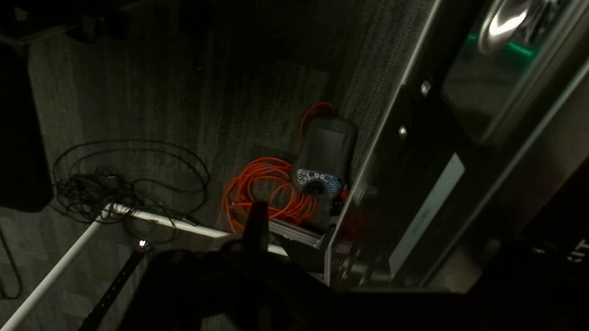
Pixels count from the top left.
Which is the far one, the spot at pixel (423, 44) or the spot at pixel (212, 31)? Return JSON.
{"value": "spot at pixel (212, 31)"}
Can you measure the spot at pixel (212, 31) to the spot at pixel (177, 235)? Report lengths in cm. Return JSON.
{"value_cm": 89.3}
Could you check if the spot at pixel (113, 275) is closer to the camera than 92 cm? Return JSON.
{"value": false}
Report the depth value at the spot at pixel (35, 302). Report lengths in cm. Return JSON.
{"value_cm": 103.9}
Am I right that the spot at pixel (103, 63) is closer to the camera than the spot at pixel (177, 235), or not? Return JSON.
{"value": true}
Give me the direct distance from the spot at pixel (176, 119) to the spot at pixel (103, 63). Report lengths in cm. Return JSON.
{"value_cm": 27.2}
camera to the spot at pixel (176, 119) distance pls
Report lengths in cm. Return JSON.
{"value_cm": 115.4}
